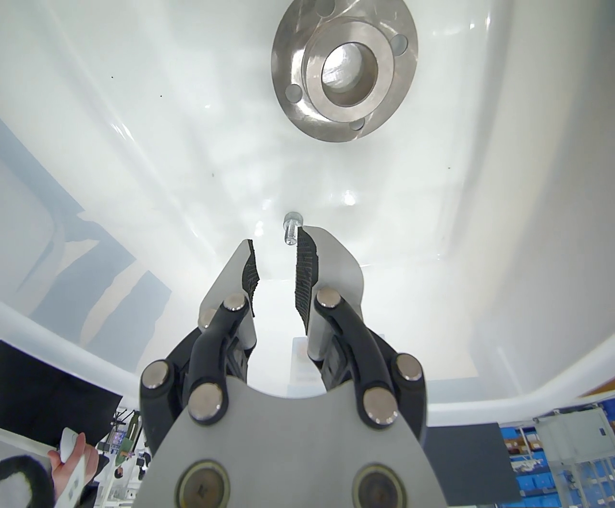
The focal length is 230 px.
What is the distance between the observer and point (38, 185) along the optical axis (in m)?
0.146

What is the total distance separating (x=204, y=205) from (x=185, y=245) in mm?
46

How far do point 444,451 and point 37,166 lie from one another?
1.089m

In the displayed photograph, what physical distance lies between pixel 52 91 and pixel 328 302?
16.5cm

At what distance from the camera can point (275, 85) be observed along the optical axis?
92mm

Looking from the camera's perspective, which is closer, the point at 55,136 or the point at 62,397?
the point at 55,136

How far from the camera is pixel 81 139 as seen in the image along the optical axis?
0.405 feet

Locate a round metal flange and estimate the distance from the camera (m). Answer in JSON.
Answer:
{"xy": [344, 72], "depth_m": 0.093}

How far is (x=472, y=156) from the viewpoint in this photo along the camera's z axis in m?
0.111

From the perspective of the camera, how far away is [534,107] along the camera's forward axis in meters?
0.091

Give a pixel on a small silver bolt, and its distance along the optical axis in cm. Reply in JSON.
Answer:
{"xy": [290, 229], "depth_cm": 14.9}

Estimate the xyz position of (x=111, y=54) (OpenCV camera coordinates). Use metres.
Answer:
(-0.079, -0.084, 0.094)

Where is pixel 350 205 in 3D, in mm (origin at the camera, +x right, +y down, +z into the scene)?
(34, -25, 140)

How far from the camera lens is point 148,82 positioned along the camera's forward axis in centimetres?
10.2

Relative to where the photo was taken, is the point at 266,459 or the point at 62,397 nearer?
the point at 266,459

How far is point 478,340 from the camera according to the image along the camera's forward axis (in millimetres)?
128

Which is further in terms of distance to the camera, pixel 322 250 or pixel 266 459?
pixel 322 250

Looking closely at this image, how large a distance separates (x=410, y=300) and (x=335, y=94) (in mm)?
164

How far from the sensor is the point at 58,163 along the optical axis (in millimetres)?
135
